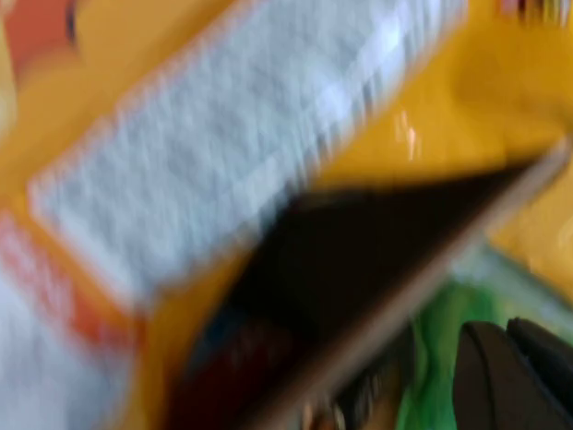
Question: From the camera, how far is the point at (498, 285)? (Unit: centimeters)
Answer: 32.4

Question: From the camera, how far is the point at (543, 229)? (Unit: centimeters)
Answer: 31.9

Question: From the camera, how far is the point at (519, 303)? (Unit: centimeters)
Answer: 32.0

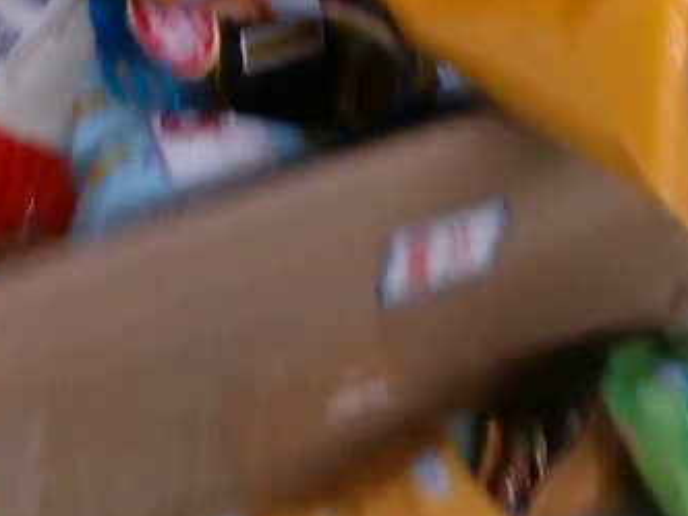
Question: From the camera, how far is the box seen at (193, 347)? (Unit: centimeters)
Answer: 29.9

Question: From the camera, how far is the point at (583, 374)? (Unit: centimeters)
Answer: 41.8

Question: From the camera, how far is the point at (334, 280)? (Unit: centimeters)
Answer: 30.8

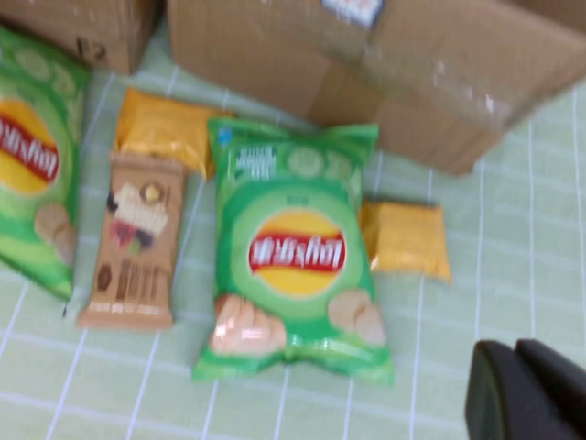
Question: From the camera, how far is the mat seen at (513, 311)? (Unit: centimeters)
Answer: 45.4

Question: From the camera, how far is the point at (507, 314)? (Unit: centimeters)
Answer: 45.2

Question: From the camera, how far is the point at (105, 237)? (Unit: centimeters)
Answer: 39.5

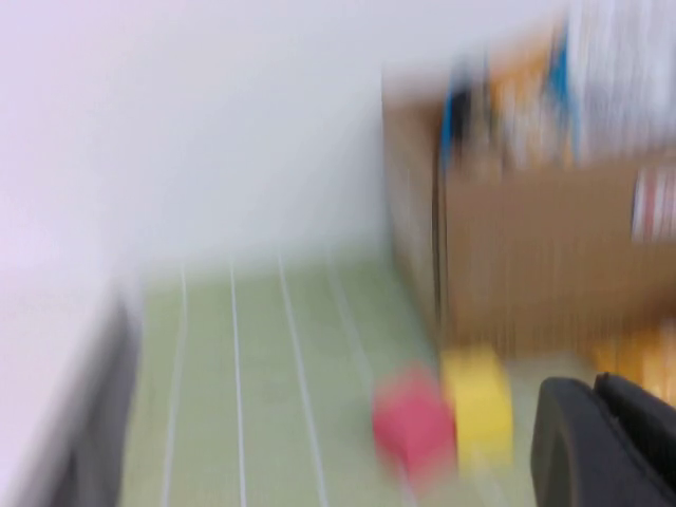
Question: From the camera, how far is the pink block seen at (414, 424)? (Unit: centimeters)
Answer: 39.3

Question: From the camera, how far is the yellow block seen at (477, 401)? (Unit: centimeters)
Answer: 40.5

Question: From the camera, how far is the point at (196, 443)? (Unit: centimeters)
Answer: 45.5

